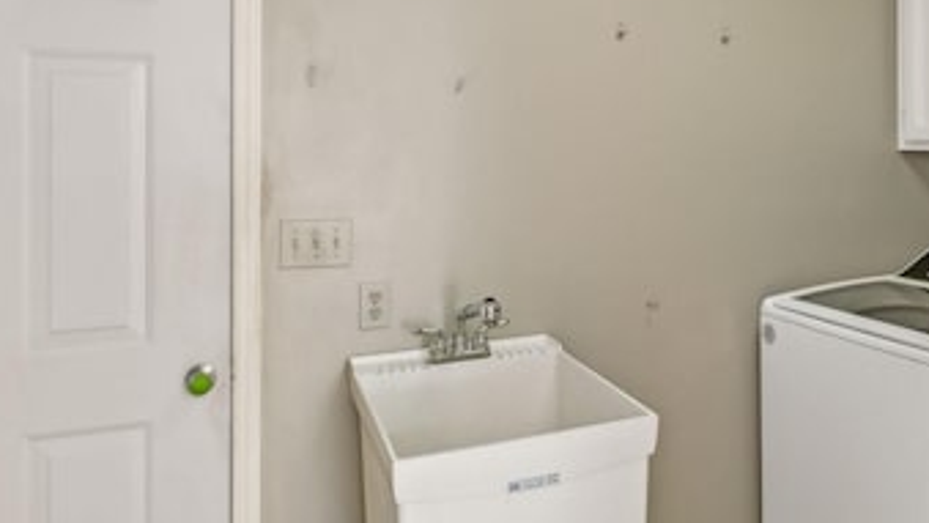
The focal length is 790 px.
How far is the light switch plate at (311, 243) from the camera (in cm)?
182.7
